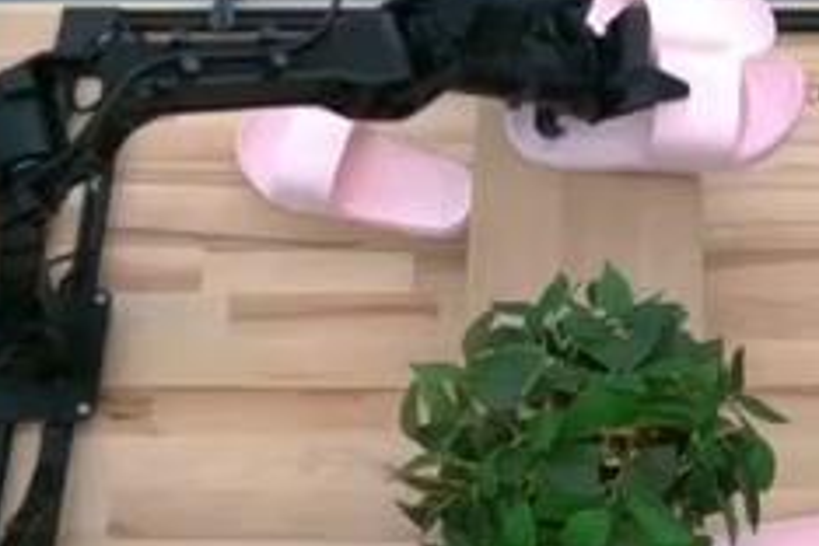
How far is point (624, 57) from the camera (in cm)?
79.4
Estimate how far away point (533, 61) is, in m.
0.84
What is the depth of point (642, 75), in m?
0.80
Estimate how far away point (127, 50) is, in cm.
70.8
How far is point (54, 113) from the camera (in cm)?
72.7
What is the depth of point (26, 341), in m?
0.91
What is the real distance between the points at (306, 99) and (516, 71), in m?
0.16
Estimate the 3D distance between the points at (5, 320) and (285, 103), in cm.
31.4
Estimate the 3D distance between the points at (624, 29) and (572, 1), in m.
0.08
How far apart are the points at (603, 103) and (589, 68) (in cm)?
4.8
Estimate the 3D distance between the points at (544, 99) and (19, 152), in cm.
37.3
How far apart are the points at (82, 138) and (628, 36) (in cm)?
37.3
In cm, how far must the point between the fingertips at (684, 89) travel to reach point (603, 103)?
7.1
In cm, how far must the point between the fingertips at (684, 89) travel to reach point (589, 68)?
10.0
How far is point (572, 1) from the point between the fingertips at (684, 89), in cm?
12.3
